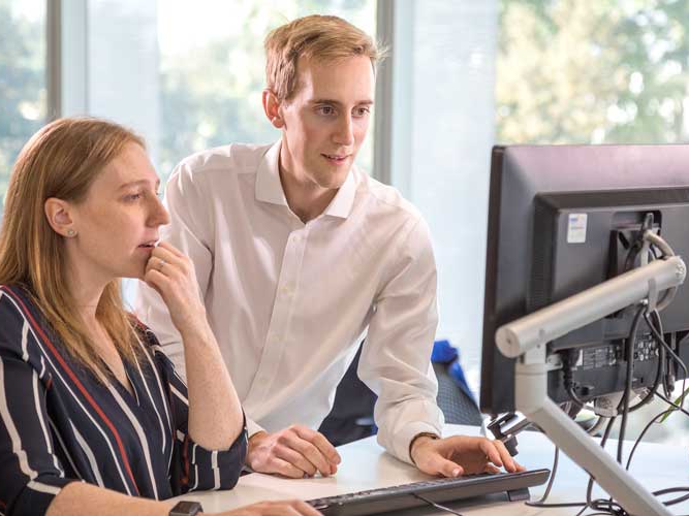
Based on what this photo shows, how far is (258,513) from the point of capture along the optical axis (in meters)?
1.33

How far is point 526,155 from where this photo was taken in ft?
4.55

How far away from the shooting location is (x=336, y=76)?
2137 millimetres

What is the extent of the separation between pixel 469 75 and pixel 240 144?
1668mm

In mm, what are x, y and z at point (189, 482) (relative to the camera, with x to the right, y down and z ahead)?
(-255, 369, 1677)

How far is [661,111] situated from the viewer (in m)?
3.72

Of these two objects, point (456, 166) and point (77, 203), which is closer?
point (77, 203)

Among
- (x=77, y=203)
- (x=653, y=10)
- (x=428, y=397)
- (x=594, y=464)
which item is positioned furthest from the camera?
(x=653, y=10)

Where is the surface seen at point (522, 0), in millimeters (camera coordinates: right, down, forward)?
(680, -986, 3901)

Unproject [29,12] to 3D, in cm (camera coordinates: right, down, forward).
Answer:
(-123, -95, 397)

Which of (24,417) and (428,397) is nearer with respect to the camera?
(24,417)

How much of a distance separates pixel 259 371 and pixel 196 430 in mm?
580

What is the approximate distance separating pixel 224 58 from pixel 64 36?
2.07 ft

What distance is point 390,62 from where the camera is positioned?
4020 millimetres

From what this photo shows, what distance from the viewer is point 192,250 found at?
2252 mm

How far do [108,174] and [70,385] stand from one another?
328 mm

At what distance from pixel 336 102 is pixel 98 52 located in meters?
2.08

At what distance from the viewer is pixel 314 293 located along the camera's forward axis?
2.26 meters

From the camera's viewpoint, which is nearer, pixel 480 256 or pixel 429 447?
pixel 429 447

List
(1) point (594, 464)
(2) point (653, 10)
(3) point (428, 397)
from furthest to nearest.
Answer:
(2) point (653, 10)
(3) point (428, 397)
(1) point (594, 464)

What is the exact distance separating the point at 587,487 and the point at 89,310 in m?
0.88

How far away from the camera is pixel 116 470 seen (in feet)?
4.96

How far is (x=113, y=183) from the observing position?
5.17ft
